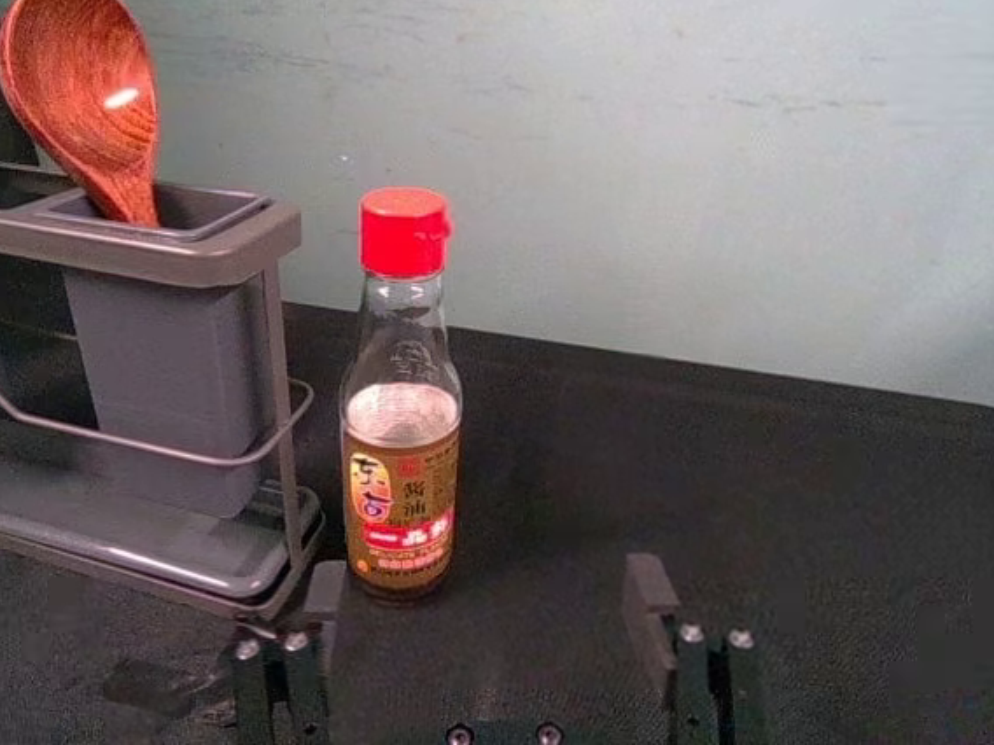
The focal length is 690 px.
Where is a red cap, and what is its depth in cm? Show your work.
Position in the image: (403, 221)
Edge pixels: (406, 187), (406, 277)
Span in pixels = 277 - 187 = 90 px
True span ≈ 3.2 cm
Distance from the camera = focal length × true span / span in pixels = 690 × 3.2 / 90 = 24.5 cm
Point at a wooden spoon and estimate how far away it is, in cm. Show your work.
Position in the image: (74, 55)
Edge pixels: (8, 102), (155, 99)
Span in pixels = √((155 - 8)² + (102 - 99)²) = 147 px
True span ≈ 5.3 cm
Distance from the camera = focal length × true span / span in pixels = 690 × 5.3 / 147 = 24.9 cm
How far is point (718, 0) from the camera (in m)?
0.64
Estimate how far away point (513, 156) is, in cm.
75.4
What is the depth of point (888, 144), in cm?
66.3
